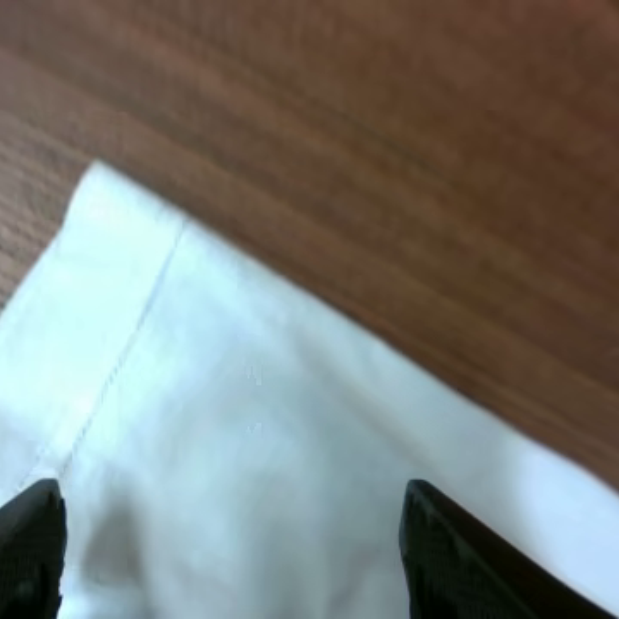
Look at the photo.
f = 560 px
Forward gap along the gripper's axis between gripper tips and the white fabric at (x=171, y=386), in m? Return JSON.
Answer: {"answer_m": 0.039}
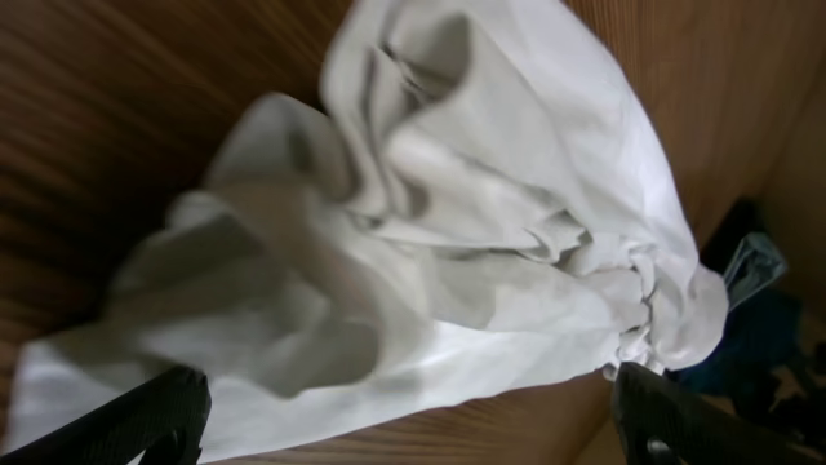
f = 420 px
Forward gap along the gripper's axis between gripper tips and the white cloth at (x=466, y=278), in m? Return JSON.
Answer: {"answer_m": 0.050}
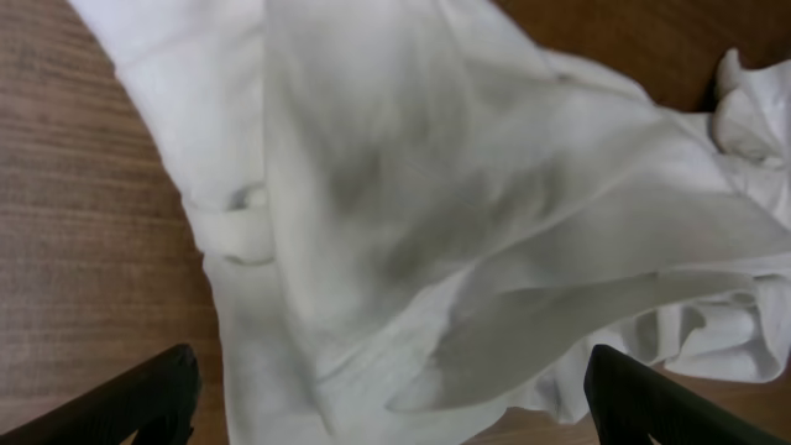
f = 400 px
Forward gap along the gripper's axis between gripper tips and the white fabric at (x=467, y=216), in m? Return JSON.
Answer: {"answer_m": 0.045}
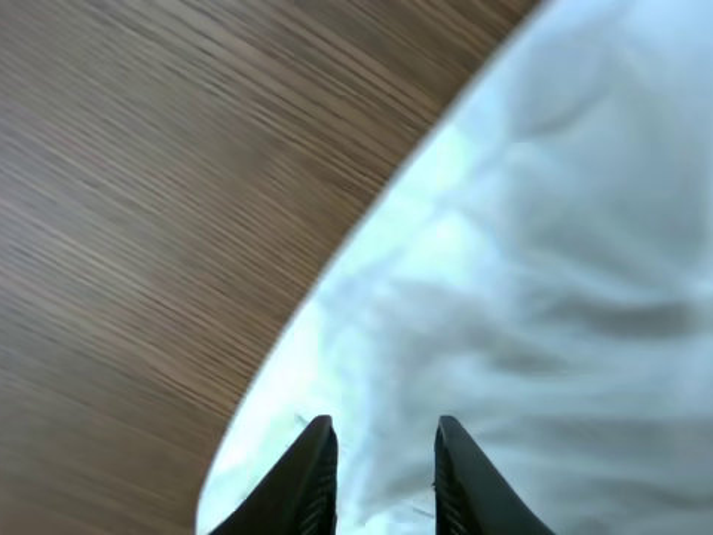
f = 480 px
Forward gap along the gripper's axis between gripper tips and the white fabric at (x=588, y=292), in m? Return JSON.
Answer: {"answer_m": 0.053}
